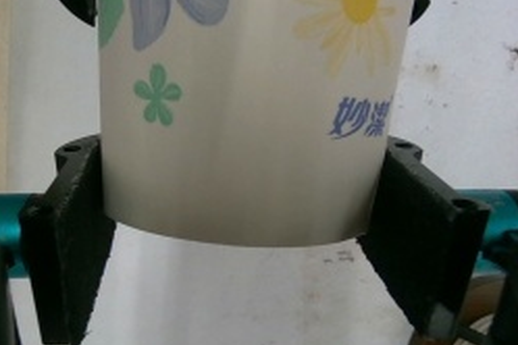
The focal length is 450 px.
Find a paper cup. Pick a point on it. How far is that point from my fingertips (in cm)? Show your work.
Where the fingertips would meet: pixel (232, 225), depth ≈ 11.2 cm
Paper cup: pixel (254, 28), depth ≈ 6.1 cm
Forward = object depth - fingertip depth = 6.1 - 11.2 = -5.1 cm
Right of the fingertips ≈ -0.1 cm
Down from the fingertips ≈ -3.1 cm
Distance = √(forward² + right² + down²) = √((-5.1)² + (-0.1)² + (-3.1)²) = 6.0 cm
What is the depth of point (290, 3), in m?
0.060
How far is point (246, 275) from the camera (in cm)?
21.9
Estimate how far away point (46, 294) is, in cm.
7.1
